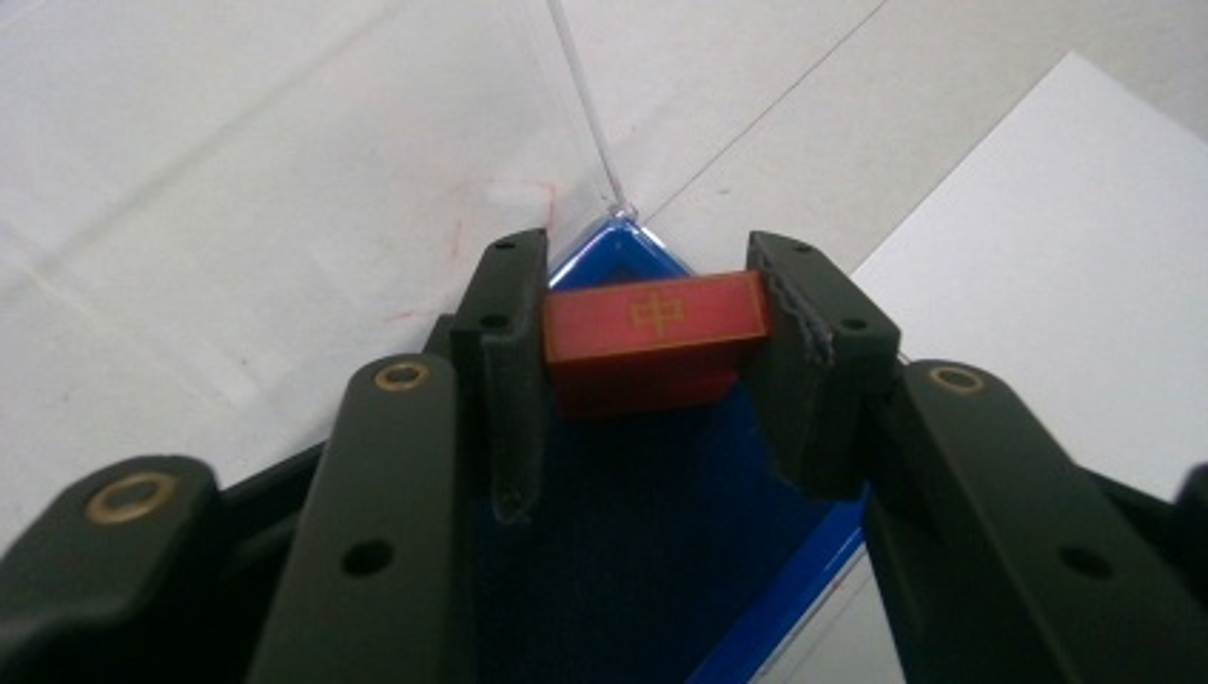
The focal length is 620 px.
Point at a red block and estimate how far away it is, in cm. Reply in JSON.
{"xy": [648, 340], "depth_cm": 9.7}
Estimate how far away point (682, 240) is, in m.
0.152
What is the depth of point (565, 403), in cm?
11.2
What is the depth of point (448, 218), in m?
0.153
